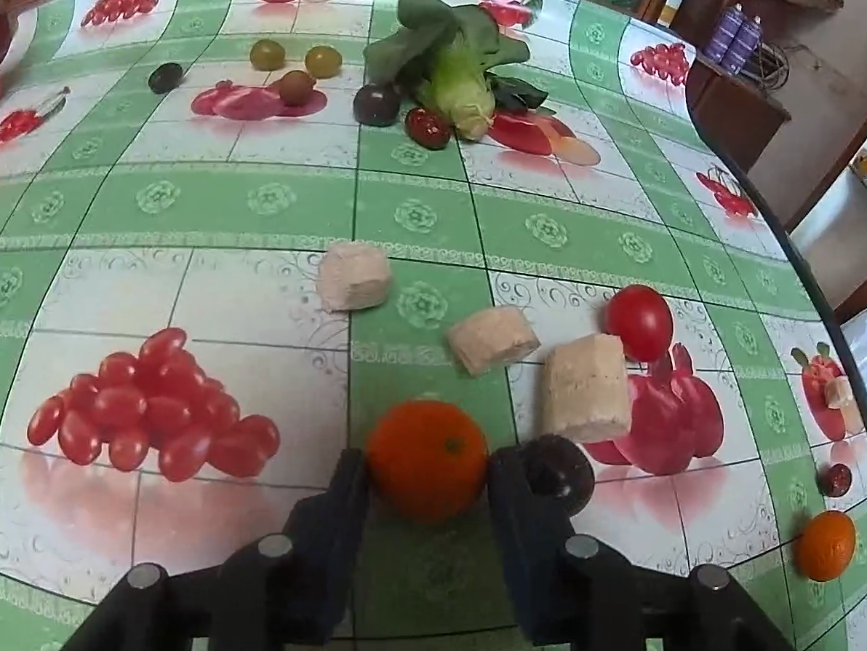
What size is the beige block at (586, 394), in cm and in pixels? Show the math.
Actual span ~ 3.5 cm
Edge pixels: (586, 336), (586, 441)
Apparent span = 441 - 336 = 105 px
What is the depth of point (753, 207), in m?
0.307
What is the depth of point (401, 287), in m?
0.174
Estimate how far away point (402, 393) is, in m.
0.150
